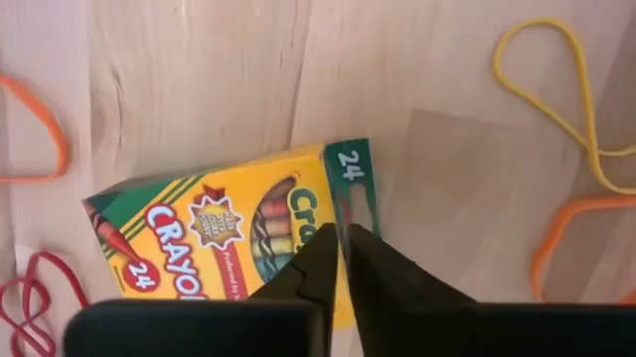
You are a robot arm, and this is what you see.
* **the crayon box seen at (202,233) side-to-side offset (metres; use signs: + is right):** -0.052
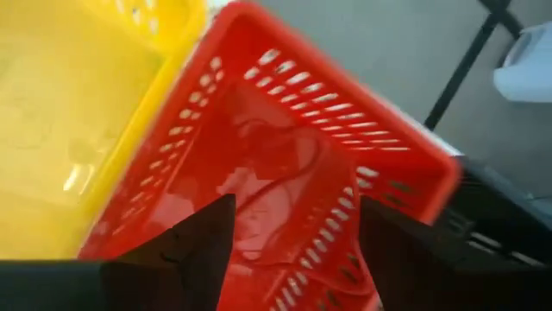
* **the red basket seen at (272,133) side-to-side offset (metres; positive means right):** -0.011
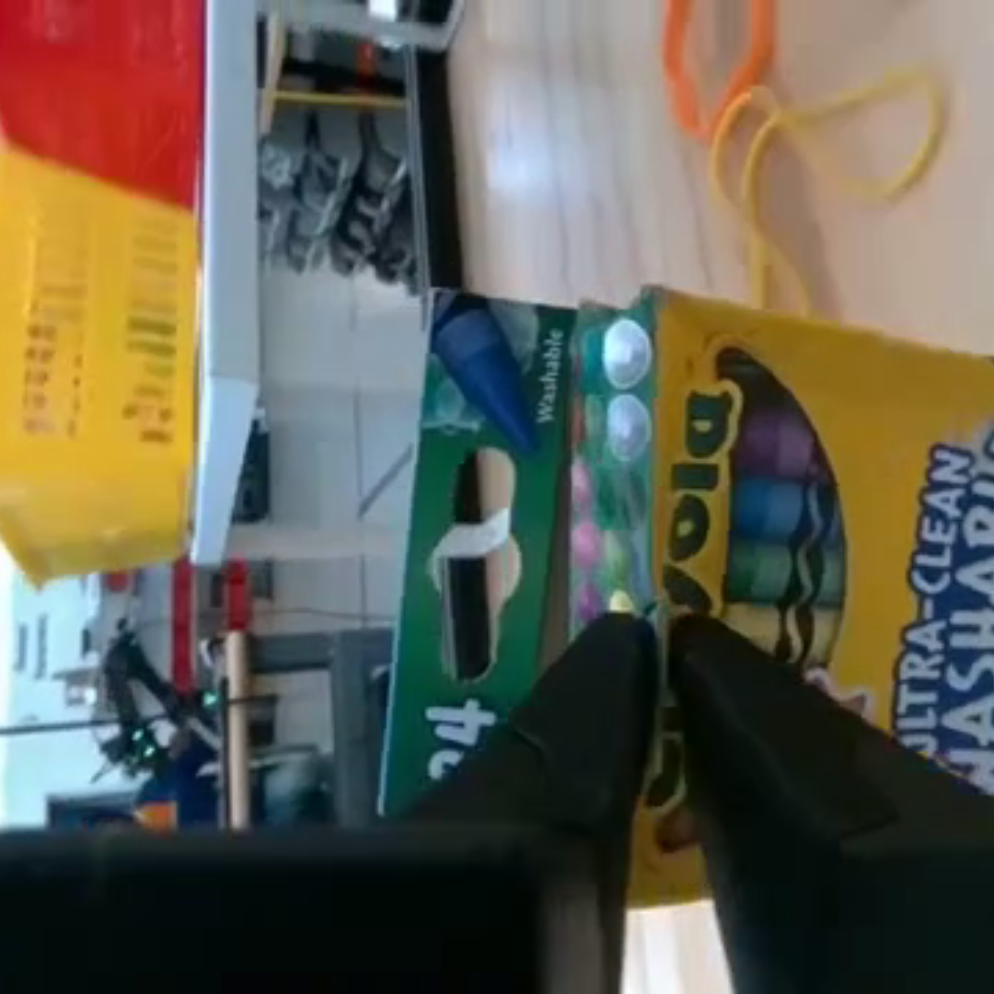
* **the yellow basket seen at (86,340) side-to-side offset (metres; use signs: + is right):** -0.156
